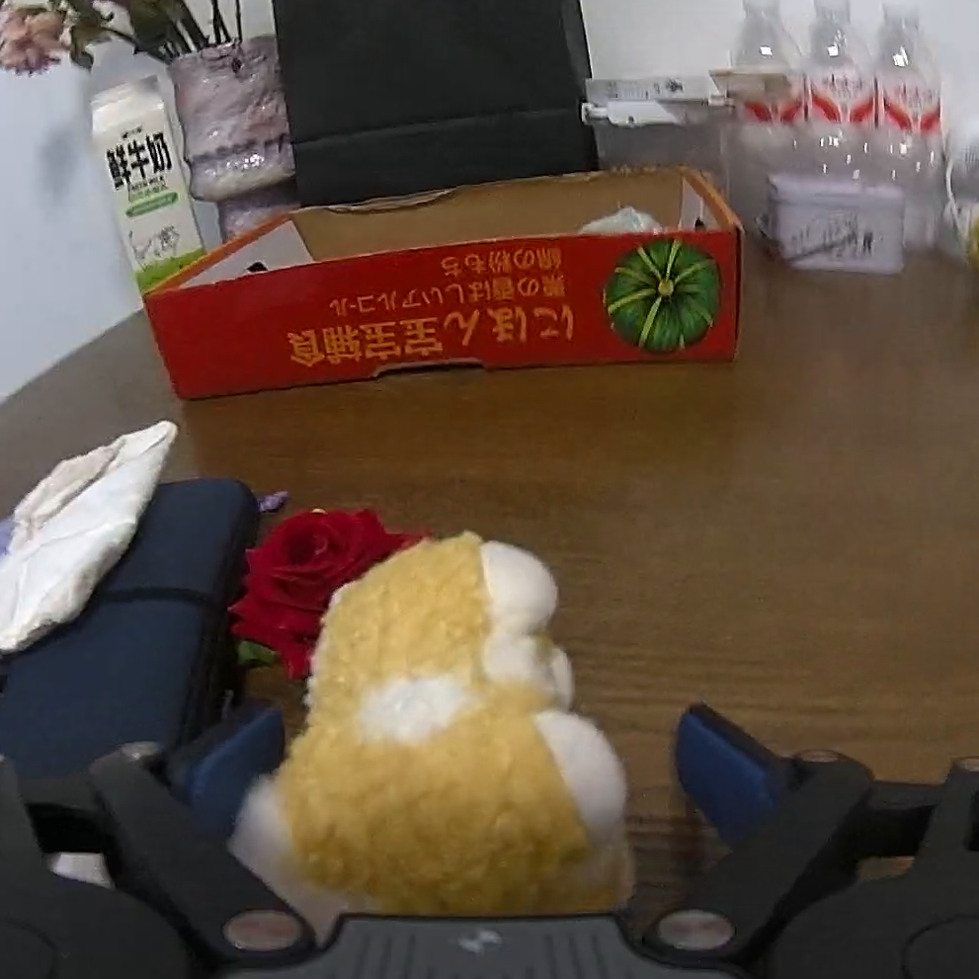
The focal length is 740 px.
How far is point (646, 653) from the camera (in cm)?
20.1
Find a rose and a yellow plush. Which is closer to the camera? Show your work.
Rose: pixel (313, 571), depth ≈ 19.5 cm
Yellow plush: pixel (451, 719), depth ≈ 10.5 cm
Comparison: 10.5 < 19.5
Answer: yellow plush
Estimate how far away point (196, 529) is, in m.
0.23
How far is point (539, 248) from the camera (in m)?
0.33
